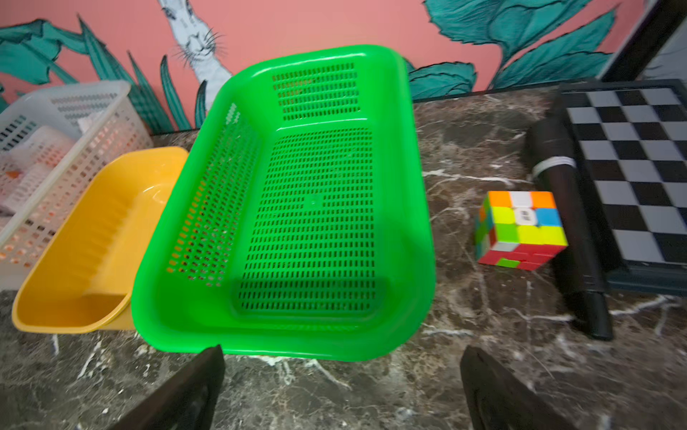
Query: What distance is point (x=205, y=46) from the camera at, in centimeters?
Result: The depth is 40.2 centimeters.
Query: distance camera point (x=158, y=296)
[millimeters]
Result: 220 millimeters.
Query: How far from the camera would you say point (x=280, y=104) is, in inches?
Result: It's about 15.9 inches away.
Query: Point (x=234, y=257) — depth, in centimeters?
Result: The depth is 31.7 centimeters.
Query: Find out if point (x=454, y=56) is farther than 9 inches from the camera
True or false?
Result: True.
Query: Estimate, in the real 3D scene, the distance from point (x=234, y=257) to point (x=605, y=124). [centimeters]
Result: About 48.1 centimeters apart.
